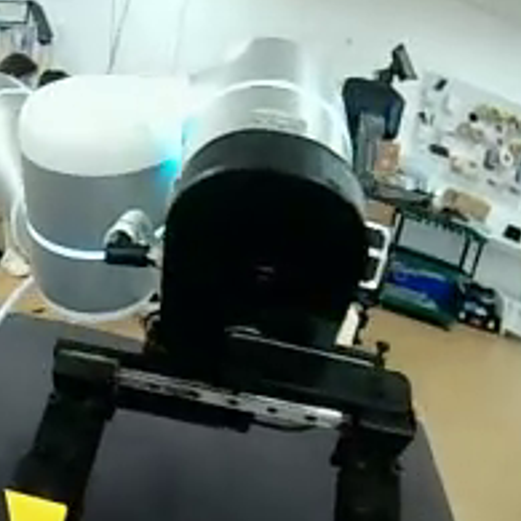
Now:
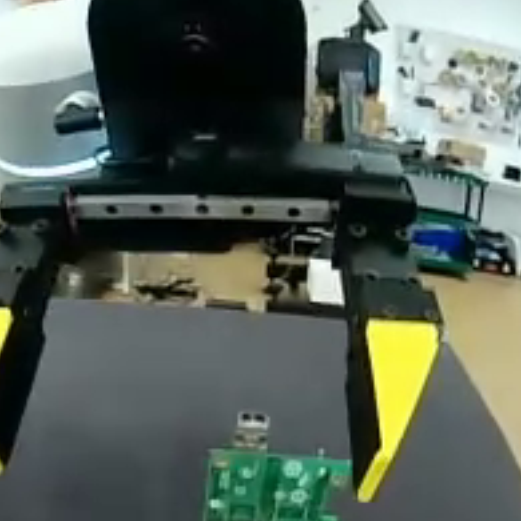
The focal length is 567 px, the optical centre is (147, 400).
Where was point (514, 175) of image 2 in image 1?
[514, 235]
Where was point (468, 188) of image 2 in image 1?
[467, 241]
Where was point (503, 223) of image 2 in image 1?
[495, 280]
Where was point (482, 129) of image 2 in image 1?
[490, 186]
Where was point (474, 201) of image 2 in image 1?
[470, 254]
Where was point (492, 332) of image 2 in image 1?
[466, 391]
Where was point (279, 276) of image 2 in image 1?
hidden
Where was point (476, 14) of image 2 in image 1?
[506, 73]
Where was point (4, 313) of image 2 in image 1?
[56, 495]
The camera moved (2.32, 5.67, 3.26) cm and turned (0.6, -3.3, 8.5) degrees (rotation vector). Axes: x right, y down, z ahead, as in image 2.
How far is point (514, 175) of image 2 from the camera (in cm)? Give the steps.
Match in image 1: (514, 235)
Lens distortion: too large to triangulate
Depth ≈ 336.2 cm
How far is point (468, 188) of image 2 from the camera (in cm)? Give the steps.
Match in image 1: (467, 241)
Lens distortion: too large to triangulate
Depth ≈ 344.2 cm
